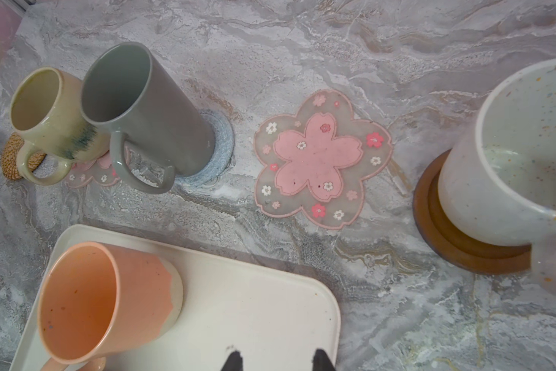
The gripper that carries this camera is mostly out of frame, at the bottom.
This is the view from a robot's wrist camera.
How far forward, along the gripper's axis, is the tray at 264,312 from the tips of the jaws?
About 12.9 cm, forward only.
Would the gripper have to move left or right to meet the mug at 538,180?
Right, judging by the image.
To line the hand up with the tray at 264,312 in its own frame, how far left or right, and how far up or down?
Go 0.9 cm left and 10.7 cm down.
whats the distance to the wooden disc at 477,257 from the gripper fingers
20.7 cm in a straight line.
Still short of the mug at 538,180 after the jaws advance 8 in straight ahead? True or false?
False
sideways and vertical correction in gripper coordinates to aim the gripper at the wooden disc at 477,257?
You'd move 17.0 cm right and 3.5 cm down.
